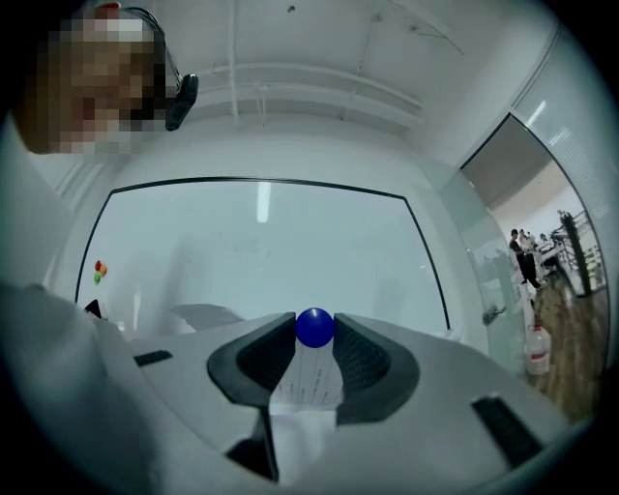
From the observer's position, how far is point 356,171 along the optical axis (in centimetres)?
109.7

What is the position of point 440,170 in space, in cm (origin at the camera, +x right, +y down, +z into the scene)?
(121.4, -70.4, 102.2)

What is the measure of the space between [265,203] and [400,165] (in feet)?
5.454

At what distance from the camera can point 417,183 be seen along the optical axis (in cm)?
125.2

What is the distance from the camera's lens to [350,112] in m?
1.619

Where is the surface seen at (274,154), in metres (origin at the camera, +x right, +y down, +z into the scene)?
(-0.298, -0.720, 1.027)

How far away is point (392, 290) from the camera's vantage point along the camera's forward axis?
1.193ft

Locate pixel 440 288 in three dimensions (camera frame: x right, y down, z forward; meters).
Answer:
(0.469, 0.159, 0.419)

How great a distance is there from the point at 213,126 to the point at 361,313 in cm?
208.6

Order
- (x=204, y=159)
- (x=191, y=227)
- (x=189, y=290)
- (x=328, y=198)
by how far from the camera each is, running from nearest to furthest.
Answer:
(x=189, y=290), (x=191, y=227), (x=328, y=198), (x=204, y=159)

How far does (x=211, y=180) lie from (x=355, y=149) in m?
1.429

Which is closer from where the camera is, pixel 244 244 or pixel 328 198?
pixel 244 244

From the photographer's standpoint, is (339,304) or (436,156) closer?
(339,304)

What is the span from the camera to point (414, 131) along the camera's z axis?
163.4 cm

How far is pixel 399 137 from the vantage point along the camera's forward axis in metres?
1.899

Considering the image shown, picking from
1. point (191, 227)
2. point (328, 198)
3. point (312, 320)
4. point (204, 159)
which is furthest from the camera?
point (204, 159)

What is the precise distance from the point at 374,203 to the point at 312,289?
0.387 m

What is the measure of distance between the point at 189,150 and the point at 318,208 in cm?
143.4

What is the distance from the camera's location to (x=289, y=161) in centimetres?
100.6

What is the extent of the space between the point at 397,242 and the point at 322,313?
448mm

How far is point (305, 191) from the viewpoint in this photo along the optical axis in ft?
1.422

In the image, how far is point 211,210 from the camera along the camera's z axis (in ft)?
1.083

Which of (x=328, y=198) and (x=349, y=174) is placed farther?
(x=349, y=174)
